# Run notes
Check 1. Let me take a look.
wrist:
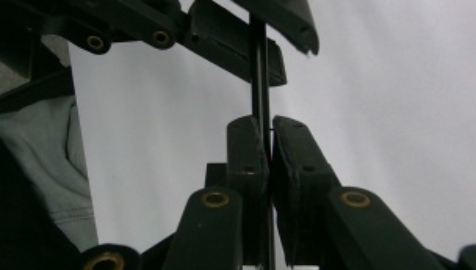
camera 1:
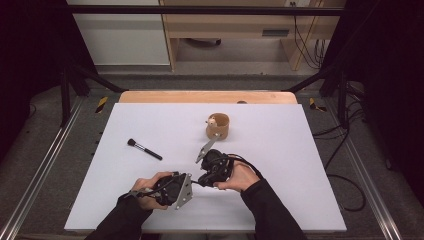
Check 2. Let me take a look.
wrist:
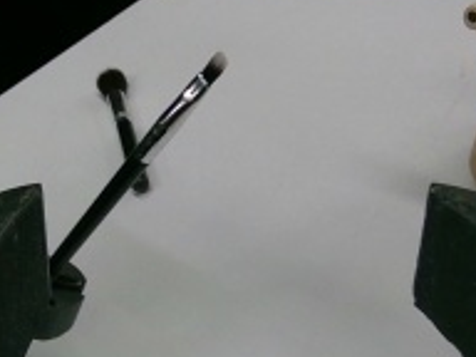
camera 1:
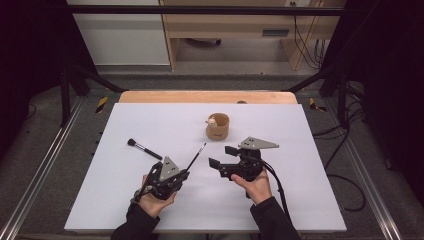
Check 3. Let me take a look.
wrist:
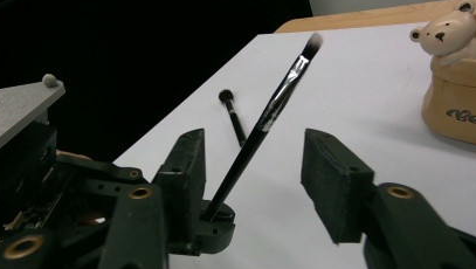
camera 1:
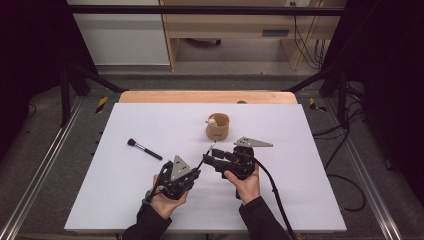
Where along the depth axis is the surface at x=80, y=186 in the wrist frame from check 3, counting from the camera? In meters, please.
0.144
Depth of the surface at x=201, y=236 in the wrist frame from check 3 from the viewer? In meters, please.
0.134
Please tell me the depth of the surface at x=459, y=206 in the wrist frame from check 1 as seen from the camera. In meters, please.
0.163
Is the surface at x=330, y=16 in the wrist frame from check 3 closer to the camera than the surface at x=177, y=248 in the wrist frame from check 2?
No.
